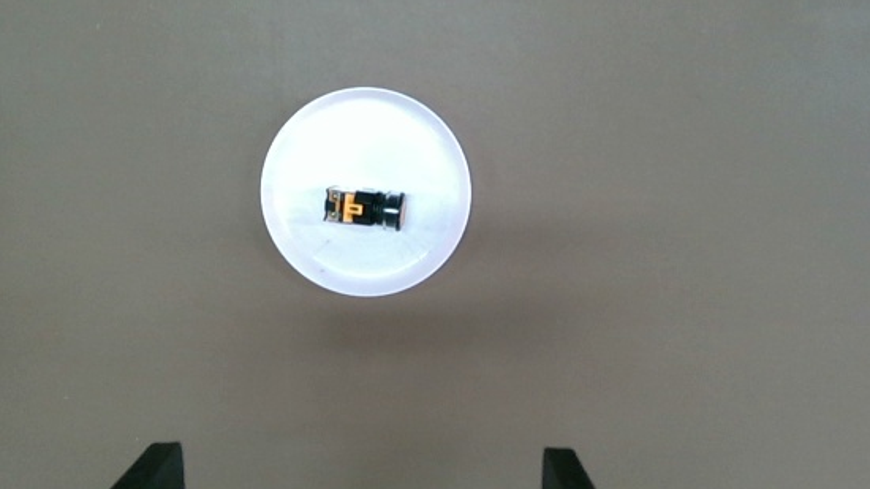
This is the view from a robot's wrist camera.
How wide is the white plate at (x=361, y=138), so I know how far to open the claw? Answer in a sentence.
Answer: The estimated width of the white plate at (x=361, y=138) is 18.5 centimeters.
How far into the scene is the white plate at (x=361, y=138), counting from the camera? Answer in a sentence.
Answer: The white plate at (x=361, y=138) lies at roughly 54.3 centimeters from the camera.
